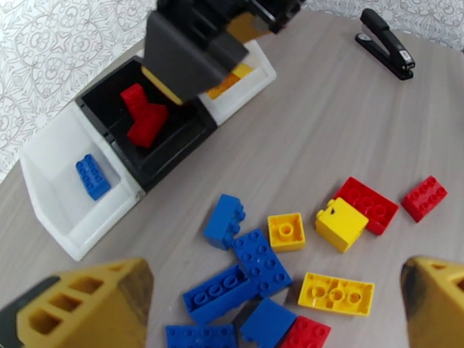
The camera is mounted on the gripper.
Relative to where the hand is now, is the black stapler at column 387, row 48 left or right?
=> right
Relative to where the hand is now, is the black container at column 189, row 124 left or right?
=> left
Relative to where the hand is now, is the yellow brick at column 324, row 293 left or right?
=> right
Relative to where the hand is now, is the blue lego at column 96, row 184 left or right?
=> left
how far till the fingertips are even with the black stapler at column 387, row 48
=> 40.1 cm
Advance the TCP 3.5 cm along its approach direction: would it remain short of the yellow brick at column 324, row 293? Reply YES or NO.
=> YES
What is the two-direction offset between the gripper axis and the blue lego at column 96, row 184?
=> left: 22.0 cm, down: 10.5 cm
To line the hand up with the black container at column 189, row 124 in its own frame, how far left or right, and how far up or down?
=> left: 9.7 cm, down: 5.0 cm
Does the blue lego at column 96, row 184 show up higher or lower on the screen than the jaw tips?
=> higher
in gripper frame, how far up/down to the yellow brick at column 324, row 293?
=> down: 13.4 cm
